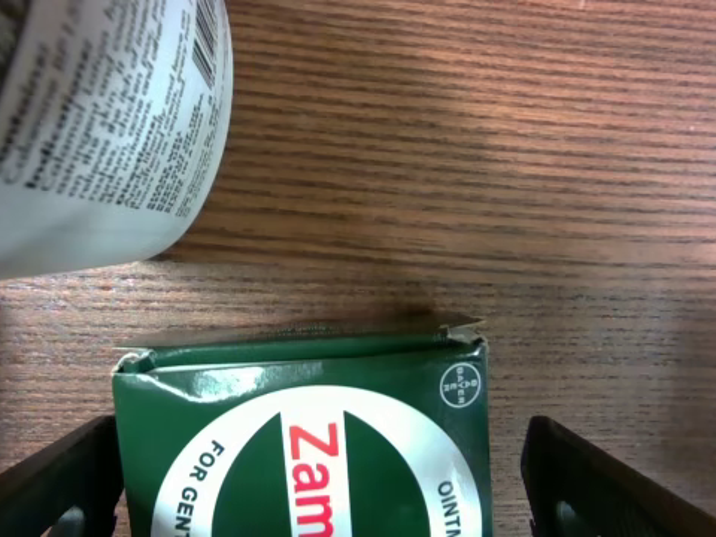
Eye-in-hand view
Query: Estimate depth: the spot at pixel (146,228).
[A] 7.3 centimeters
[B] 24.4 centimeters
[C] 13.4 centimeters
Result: [A]
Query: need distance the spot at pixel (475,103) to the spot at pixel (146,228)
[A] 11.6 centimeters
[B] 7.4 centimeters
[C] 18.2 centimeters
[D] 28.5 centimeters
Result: [B]
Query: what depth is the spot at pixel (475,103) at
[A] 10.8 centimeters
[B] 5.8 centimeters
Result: [A]
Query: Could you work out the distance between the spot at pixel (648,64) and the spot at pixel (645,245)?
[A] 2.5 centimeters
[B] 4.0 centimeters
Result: [B]
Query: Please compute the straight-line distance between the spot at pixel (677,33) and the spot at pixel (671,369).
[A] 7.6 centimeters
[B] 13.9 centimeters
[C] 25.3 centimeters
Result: [A]
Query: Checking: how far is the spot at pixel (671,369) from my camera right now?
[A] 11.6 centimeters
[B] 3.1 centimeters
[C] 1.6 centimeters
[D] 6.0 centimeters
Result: [A]
